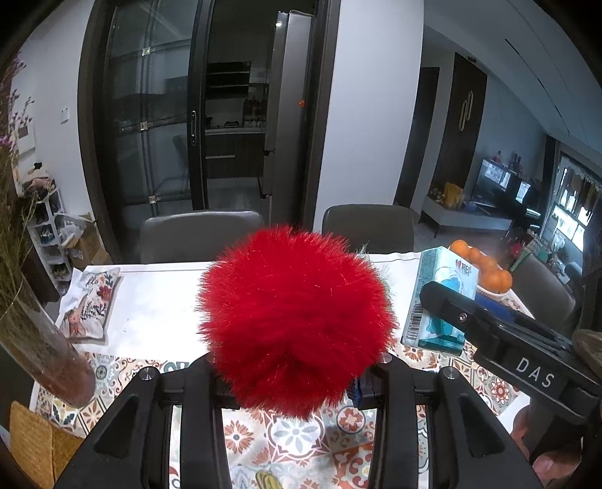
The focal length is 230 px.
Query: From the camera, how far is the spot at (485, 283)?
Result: 0.482 meters.
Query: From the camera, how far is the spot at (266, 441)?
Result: 0.263 meters.
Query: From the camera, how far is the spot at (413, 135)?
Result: 2.492 meters.
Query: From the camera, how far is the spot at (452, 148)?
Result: 2.102 meters.
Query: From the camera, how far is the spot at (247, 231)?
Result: 0.604 meters.
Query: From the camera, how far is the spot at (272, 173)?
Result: 1.521 meters.
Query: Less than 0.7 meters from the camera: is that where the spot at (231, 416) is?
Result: Yes.
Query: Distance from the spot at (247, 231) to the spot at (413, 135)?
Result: 2.946 meters.
